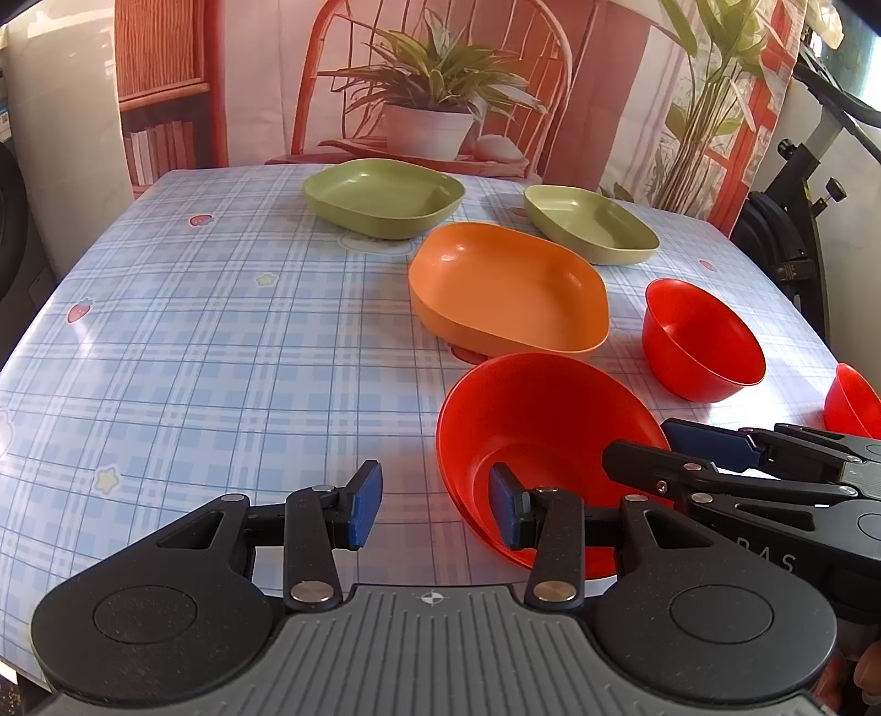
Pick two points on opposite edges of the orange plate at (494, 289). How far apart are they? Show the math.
Real size ≈ 14.9 cm
Edges: (410, 267), (608, 323)
Size in the image = √((608 - 410)² + (323 - 267)²) = 206 px
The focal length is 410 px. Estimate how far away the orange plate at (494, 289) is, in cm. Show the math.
Depth = focal length · real size / size in the image = 410 · 14.9 / 206 = 29.7 cm
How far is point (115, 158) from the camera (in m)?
0.753
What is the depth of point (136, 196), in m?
0.555
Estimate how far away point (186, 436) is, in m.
0.201
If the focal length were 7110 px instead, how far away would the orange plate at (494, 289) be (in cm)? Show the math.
Depth = focal length · real size / size in the image = 7110 · 14.9 / 206 = 514.3 cm
